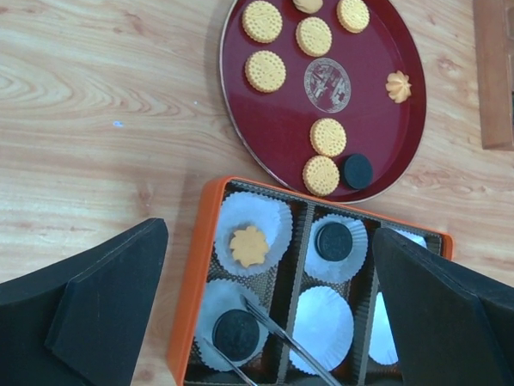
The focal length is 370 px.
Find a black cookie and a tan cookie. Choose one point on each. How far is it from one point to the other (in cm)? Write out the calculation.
Black cookie: at (334, 235), depth ≈ 44.3 cm
Tan cookie: at (264, 64), depth ≈ 42.2 cm
Offset in the image plane ≈ 21.4 cm
Depth offset = 44.3 - 42.2 = 2.1 cm
Total distance = √(offset in the image plane² + depth offset²) = √(21.4² + 2.1²) = 21.5 cm
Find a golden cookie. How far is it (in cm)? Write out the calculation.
Pixel: (312, 29)
Edges: (314, 17), (314, 56)
Size in the image = 56 - 17 = 39 px
Actual size ≈ 4.9 cm
Distance from the camera = focal length × actual size / size in the image = 370 × 4.9 / 39 = 46.5 cm
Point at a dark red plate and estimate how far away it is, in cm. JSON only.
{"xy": [339, 78], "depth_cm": 47.8}
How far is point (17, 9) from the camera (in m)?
0.331
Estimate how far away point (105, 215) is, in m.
0.352
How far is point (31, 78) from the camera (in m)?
0.332
